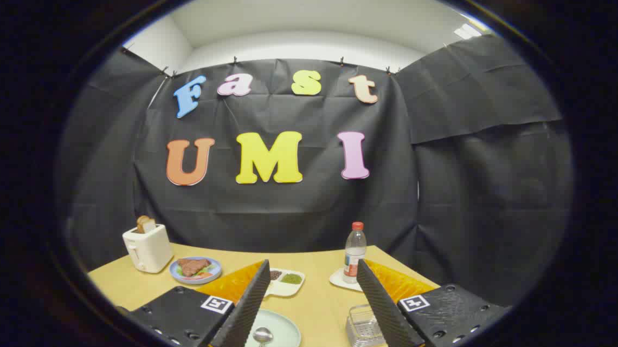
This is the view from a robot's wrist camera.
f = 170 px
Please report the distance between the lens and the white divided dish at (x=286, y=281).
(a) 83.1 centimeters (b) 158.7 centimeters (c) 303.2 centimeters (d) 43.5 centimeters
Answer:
d
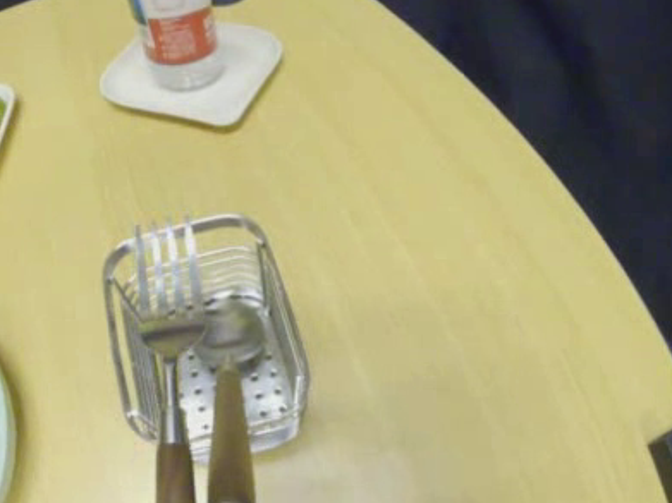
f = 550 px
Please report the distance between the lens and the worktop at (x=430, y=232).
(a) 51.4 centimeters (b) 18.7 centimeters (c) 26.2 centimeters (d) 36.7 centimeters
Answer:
d
